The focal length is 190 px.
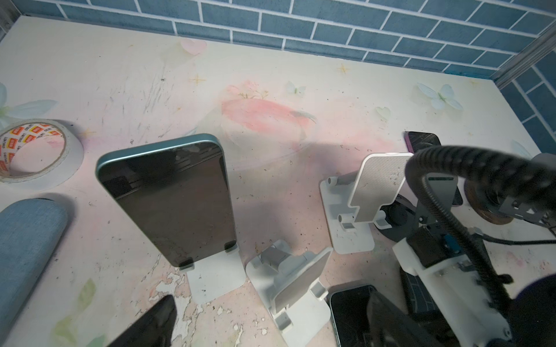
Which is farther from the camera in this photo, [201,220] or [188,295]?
[188,295]

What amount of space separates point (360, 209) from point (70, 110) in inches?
18.21

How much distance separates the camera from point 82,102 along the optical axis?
1.052ft

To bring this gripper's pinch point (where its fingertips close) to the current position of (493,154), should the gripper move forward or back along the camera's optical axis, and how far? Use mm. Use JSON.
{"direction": "back", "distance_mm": 42}

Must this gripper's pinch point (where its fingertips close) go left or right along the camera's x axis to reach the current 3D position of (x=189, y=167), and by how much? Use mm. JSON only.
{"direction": "left", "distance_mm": 52}

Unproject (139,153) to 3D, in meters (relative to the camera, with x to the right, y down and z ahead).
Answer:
(-0.073, -0.019, 0.109)

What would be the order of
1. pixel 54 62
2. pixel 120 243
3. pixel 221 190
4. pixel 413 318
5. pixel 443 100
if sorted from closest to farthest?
pixel 221 190 < pixel 413 318 < pixel 120 243 < pixel 54 62 < pixel 443 100

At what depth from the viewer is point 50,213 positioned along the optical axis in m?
0.228

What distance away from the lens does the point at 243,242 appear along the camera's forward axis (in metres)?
0.273

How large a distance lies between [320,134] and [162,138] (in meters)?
0.278

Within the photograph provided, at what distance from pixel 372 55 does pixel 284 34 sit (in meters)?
0.239

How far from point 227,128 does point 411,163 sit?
1.011 ft

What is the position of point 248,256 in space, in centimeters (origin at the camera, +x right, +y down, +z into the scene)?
(-3.0, 8.6, 26.6)

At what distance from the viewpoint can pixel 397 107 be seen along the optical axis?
1.445 ft

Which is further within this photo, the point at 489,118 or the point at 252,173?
the point at 489,118

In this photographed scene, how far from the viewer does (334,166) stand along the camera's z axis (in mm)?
348

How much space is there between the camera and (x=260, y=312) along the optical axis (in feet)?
0.798

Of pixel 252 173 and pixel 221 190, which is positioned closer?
pixel 221 190

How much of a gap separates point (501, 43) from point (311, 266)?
2.515 feet

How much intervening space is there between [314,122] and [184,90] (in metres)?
0.253

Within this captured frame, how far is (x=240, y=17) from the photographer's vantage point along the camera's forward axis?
0.426 meters

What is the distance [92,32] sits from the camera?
0.384 m

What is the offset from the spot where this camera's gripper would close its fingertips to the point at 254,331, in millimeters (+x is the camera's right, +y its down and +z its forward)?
(-19, 109, 141)

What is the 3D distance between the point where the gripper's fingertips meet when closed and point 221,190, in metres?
0.088

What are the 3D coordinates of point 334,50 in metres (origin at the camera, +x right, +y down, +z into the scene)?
(0.164, -0.331, 0.495)

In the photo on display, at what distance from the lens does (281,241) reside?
0.271 metres

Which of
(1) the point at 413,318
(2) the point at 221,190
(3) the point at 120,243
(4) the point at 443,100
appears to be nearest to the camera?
(2) the point at 221,190
